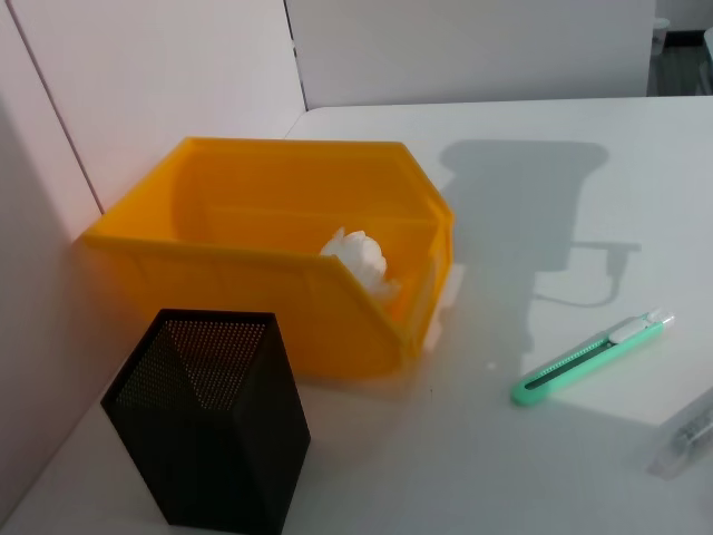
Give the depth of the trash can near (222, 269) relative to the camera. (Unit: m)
approximately 0.421 metres
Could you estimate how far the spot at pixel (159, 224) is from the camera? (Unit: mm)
approximately 504 millimetres
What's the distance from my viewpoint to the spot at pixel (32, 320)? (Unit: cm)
approximately 43.3 centimetres
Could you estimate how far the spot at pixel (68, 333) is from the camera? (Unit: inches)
approximately 18.2 inches
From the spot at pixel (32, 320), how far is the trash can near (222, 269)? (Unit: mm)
approximately 126 millimetres
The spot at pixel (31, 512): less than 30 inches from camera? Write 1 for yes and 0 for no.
1
